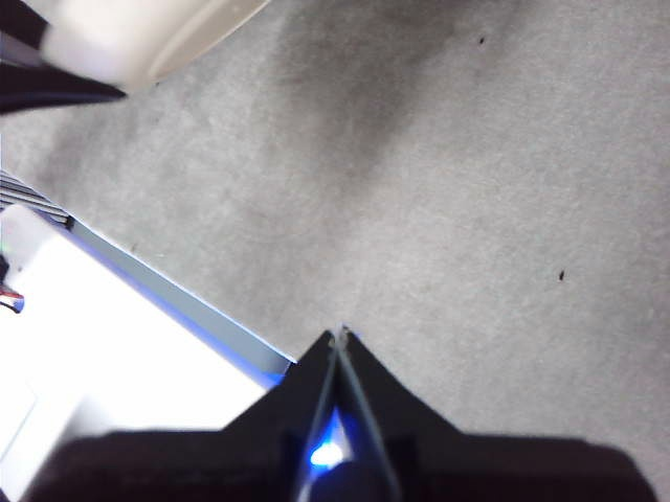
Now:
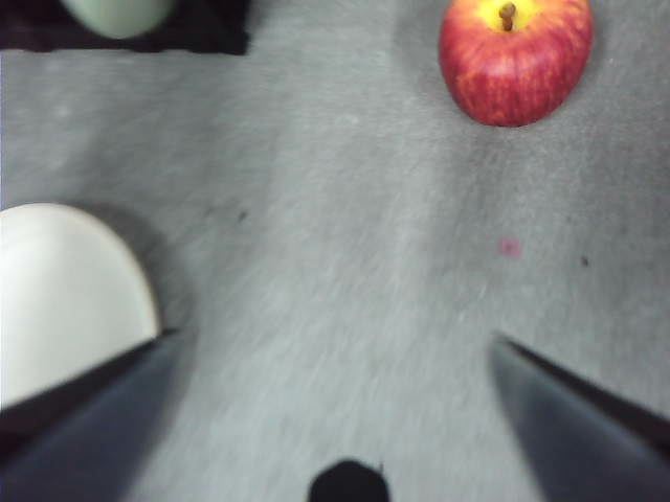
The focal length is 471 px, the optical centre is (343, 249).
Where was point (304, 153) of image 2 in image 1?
out of view
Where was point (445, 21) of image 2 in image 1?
out of view
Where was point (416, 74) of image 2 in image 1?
out of view
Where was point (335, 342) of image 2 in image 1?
[543, 164]
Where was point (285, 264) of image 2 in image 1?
[512, 88]
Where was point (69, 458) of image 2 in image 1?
on the gripper
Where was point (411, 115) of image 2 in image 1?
out of view
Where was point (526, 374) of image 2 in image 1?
on the gripper
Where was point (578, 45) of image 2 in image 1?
out of view
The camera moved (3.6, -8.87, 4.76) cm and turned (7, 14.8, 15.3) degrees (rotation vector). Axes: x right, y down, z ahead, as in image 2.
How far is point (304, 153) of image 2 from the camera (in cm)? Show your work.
In image 1: out of view, so can't triangulate
Depth by eye ≈ 29.7 cm
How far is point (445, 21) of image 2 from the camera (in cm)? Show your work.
In image 1: out of view, so can't triangulate
Depth by eye ≈ 24.9 cm
